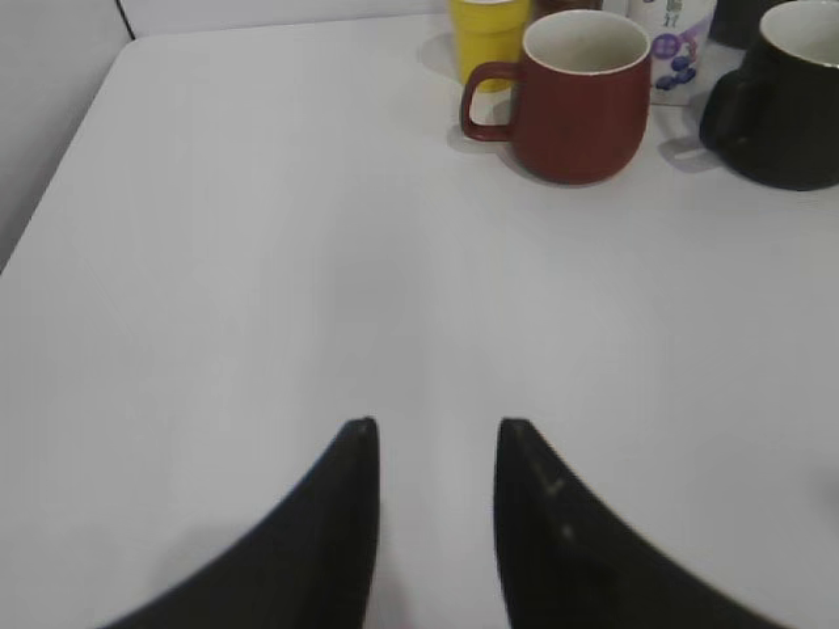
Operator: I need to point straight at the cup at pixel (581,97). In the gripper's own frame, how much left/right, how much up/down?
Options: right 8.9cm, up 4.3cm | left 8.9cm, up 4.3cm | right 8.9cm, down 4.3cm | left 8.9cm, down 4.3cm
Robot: right 8.9cm, up 4.3cm
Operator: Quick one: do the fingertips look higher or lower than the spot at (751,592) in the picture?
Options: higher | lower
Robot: higher
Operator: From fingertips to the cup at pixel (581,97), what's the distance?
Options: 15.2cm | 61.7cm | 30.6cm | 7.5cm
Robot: 30.6cm
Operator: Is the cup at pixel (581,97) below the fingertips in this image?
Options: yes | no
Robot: no
